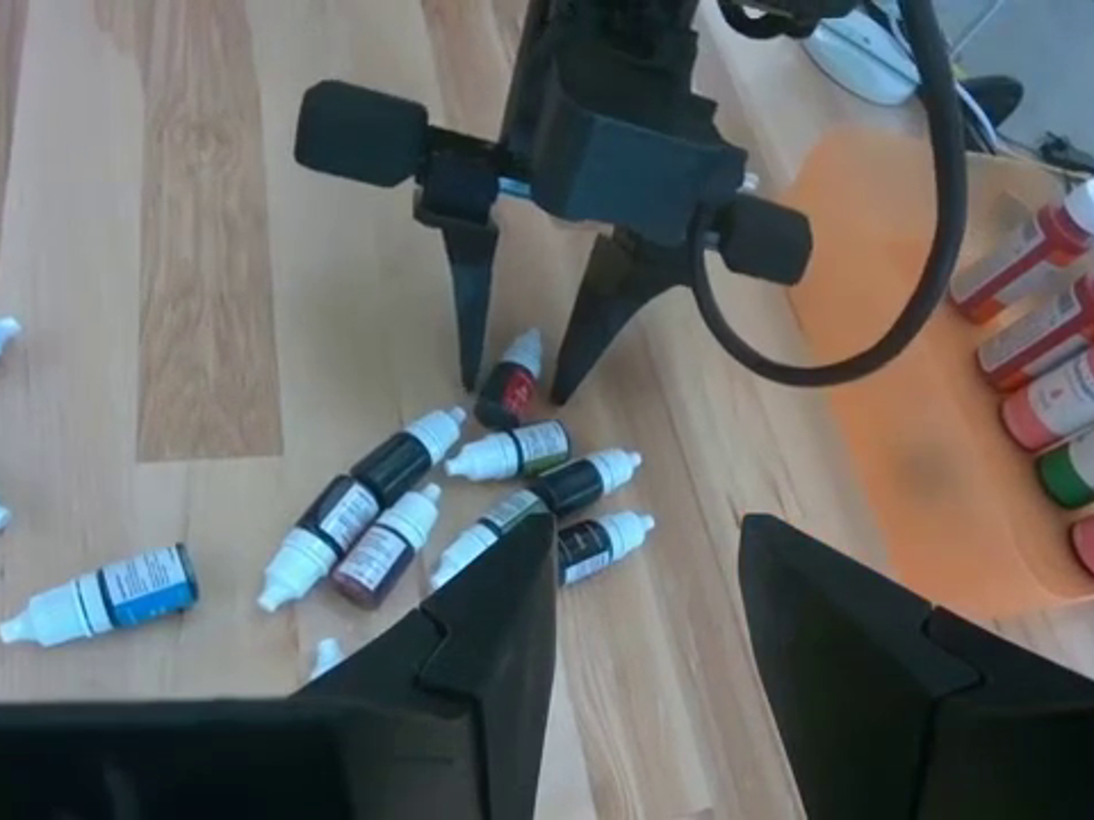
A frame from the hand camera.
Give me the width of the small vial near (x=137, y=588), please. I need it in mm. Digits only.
18

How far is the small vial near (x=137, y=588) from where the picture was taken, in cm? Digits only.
21.1

